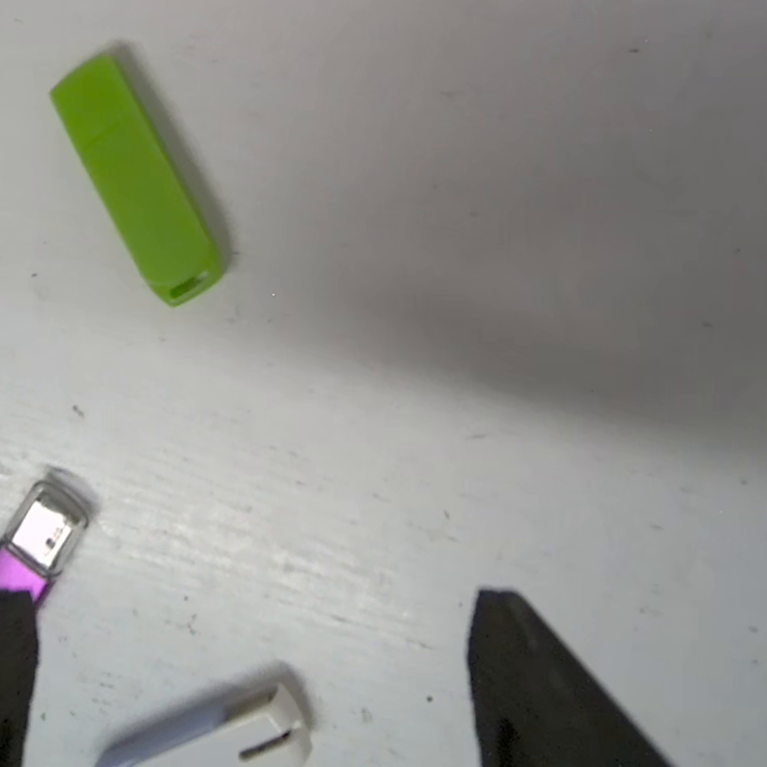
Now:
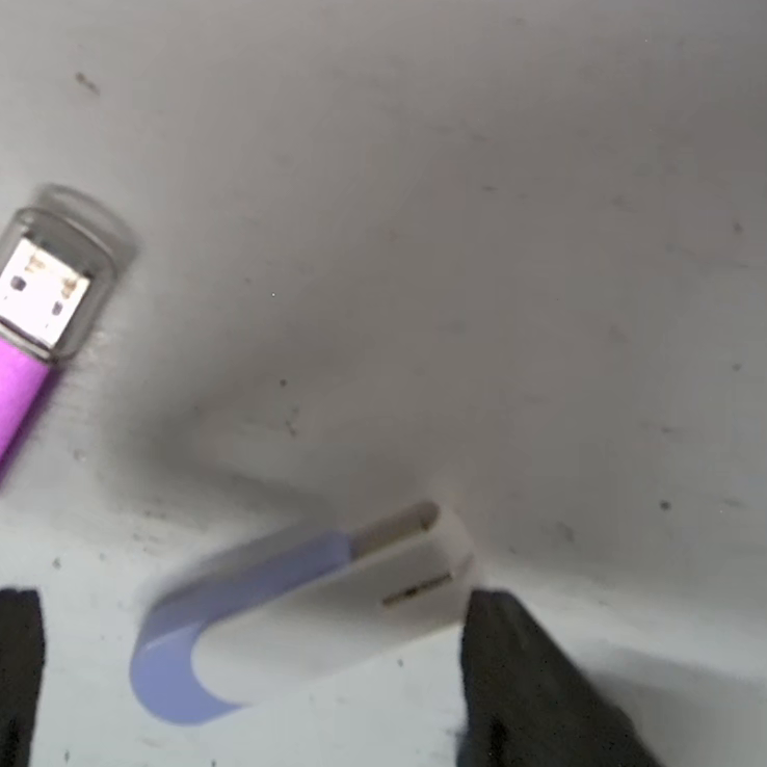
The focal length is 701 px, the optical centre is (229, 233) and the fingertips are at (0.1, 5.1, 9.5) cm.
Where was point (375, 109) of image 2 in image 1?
[235, 435]
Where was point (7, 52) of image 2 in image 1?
[36, 392]
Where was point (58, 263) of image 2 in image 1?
[55, 515]
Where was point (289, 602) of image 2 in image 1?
[187, 750]
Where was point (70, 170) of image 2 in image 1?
[65, 459]
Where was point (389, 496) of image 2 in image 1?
[250, 678]
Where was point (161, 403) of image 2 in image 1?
[112, 609]
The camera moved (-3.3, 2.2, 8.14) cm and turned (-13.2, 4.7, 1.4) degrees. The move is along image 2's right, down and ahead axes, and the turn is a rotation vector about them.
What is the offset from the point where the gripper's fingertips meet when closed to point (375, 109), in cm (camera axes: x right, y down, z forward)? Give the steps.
Match in image 1: (235, 435)
Lens distortion: small
With the camera's turn undone = (235, 435) rotated by (13.2, -4.7, -1.4) degrees = (181, 269)
Parallax in x = 181 - 375 = -194 px
Pixels from centre = 181 - 229 = -48 px
Depth = (focal length * move right - pixels from centre * move ahead) / parallax = (701 * (-3.3) - (-48) * 8.14) / (-194) = (-2313.3 - (-390.72)) / (-194) = -1922.58 / (-194) = 9.9 cm
Right of the camera ~ 2.1 cm
Down from the camera ~ -1.6 cm
From the fingertips = (right, down, depth) - fingertips = (2.1, -1.6, 9.9) - (0.1, 5.1, 9.5) = (2.0, -6.7, 0.4) cm
Between the fingers? no
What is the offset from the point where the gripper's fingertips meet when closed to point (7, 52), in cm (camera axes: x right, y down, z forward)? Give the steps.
Match in image 1: (36, 392)
Lens distortion: small, but non-square pixels can throw off triangulation
Depth ~ 9.9 cm
Right of the camera ~ -3.1 cm
Down from the camera ~ -2.4 cm
From the fingertips = (right, down, depth) - fingertips = (-3.1, -2.4, 9.9) - (0.1, 5.1, 9.5) = (-3.2, -7.5, 0.4) cm
Between the fingers? no
